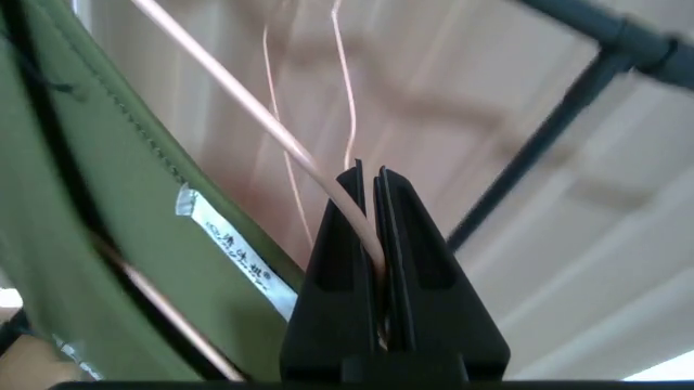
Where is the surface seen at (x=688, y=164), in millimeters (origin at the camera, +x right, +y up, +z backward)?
(538, 50, -542)

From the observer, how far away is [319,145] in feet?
2.070

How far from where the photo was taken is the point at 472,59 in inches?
19.59

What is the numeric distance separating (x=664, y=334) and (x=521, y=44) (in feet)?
2.434

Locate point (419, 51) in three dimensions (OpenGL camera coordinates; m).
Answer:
(0.107, 0.205, -0.497)

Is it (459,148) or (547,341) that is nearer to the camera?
(459,148)

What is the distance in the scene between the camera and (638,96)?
0.512 meters

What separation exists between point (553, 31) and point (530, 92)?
0.314 ft

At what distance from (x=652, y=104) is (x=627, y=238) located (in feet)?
0.868

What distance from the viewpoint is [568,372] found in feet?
3.039

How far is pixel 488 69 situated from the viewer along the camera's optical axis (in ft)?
1.680

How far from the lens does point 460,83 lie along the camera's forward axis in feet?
1.722

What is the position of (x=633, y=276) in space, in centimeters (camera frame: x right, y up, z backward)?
(57.6, -16.0, -68.9)

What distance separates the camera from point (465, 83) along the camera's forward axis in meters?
0.525

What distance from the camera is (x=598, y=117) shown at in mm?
544

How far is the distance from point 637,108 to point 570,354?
0.661m

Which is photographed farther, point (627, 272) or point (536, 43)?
point (627, 272)

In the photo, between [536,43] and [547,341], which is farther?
[547,341]

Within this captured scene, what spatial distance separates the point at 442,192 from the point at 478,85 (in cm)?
23.0

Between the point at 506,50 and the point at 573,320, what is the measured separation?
658mm

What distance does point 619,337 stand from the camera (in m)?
0.802
